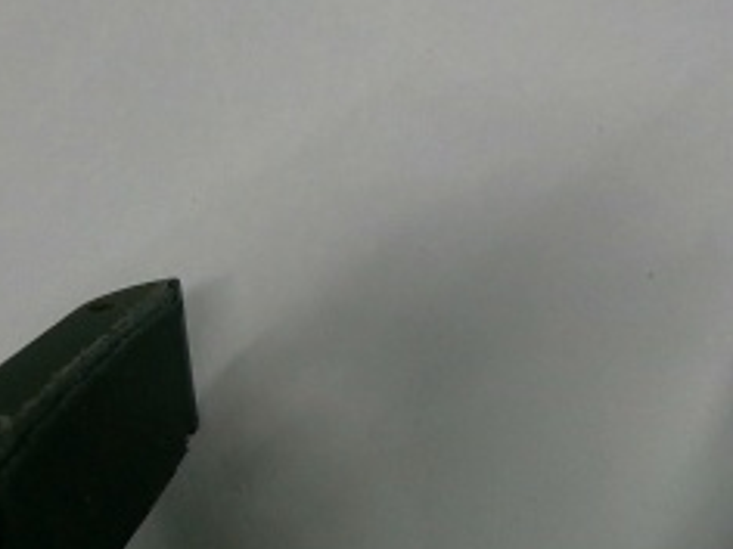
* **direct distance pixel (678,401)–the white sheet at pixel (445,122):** 65 millimeters
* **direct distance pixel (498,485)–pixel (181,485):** 48 millimeters
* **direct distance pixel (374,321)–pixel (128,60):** 76 millimeters
